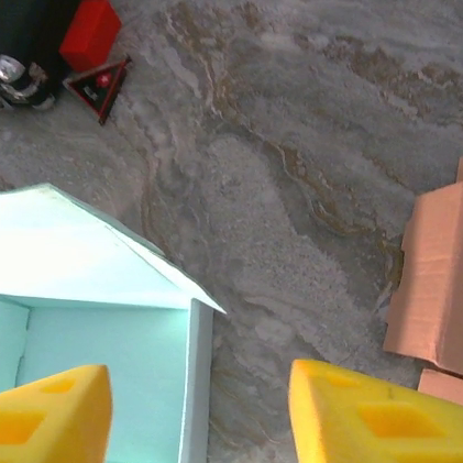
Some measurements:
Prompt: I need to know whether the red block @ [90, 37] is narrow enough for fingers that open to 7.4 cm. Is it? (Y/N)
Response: Y

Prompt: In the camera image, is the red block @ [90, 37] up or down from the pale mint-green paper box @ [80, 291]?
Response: Up

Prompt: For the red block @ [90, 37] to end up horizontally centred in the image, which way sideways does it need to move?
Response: Right

